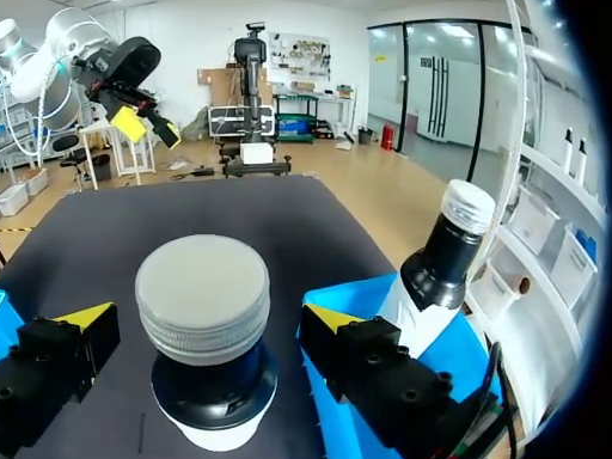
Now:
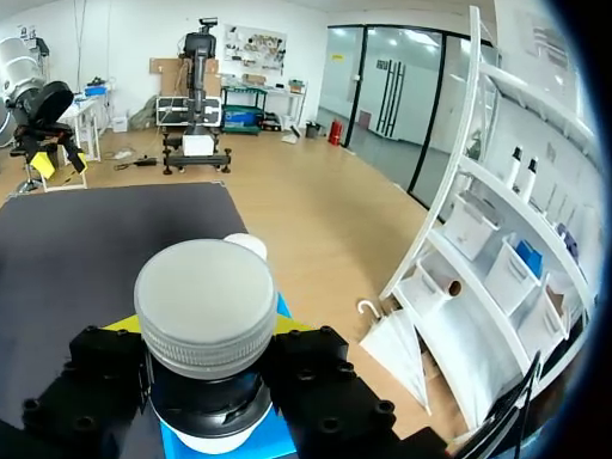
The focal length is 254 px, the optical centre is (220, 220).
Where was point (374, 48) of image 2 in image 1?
[415, 46]
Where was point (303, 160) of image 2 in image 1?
[358, 167]
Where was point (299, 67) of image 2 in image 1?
[345, 72]
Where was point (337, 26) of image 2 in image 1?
[376, 27]
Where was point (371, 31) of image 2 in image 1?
[409, 29]
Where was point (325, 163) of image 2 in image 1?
[380, 168]
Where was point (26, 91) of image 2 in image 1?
[97, 53]
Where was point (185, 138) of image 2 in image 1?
[243, 146]
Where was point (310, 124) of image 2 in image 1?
[362, 130]
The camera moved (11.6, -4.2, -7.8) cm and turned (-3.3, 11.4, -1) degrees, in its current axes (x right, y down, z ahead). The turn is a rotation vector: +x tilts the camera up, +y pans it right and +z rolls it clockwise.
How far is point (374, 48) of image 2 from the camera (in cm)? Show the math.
Same point in image 1: (415, 46)
Lens distortion: too large to triangulate
Estimated depth ~ 265.2 cm
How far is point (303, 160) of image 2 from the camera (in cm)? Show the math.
Same point in image 1: (358, 167)
Lens distortion: too large to triangulate
Estimated depth ~ 306.5 cm
